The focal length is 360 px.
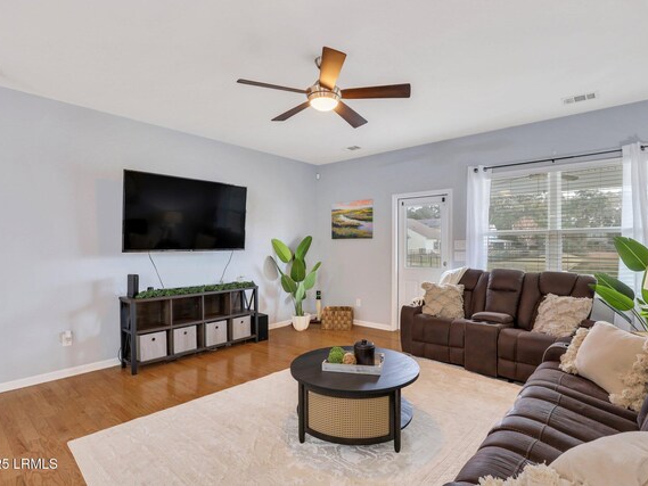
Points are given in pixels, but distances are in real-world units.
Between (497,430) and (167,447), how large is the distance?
1.94 meters

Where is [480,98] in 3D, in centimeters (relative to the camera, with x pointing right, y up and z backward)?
(147, 136, -334)

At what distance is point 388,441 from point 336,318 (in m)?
3.27

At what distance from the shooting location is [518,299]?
12.2 ft

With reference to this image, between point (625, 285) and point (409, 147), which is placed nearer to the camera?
point (625, 285)

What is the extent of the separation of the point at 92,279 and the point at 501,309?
4281 mm

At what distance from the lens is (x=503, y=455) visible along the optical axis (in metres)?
1.37

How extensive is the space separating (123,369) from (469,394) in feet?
11.2

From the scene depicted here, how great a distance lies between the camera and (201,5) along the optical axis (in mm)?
2072

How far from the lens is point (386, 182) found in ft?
17.6

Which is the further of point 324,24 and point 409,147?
point 409,147

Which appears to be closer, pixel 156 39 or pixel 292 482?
pixel 292 482

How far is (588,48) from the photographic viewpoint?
247 centimetres

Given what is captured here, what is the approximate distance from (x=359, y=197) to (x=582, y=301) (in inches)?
130

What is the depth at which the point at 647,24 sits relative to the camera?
86.3 inches

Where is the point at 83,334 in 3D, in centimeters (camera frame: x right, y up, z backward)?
(-243, -92, -368)

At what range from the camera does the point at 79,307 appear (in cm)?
366

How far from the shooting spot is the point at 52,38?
7.96ft

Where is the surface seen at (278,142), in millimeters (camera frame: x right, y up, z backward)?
(-611, 1354, -4842)

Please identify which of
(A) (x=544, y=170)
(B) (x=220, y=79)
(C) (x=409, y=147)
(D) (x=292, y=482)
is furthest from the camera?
(C) (x=409, y=147)

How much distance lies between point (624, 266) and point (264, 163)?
4552 millimetres

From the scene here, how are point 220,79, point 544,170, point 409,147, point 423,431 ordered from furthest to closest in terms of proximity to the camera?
point 409,147
point 544,170
point 220,79
point 423,431

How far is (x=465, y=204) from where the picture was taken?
180 inches
